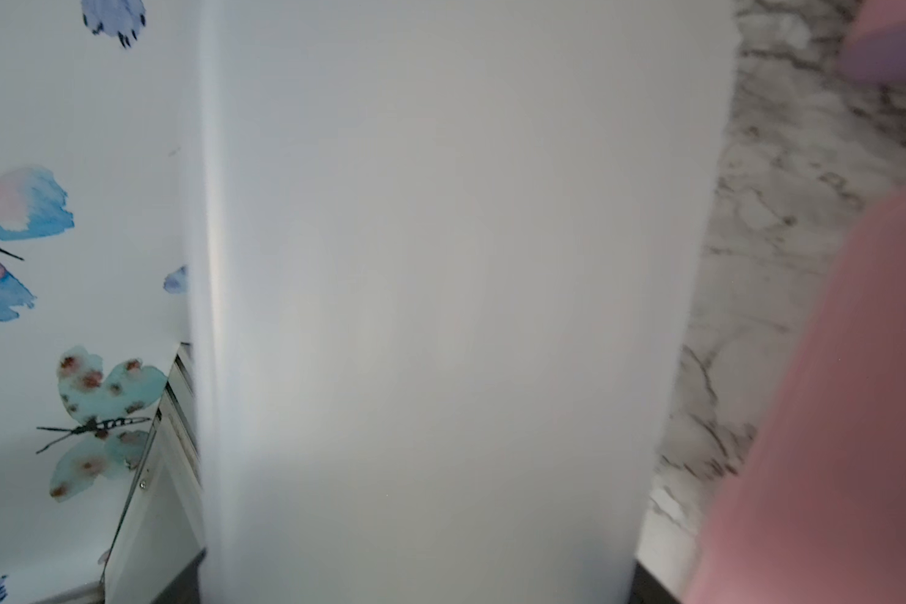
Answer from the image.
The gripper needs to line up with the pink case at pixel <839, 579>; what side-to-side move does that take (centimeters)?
It's 13.2 centimeters right.

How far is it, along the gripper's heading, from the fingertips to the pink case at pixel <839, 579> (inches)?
Approximately 0.7 inches.

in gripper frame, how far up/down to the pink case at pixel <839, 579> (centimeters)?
The gripper should go 3.2 centimeters down.

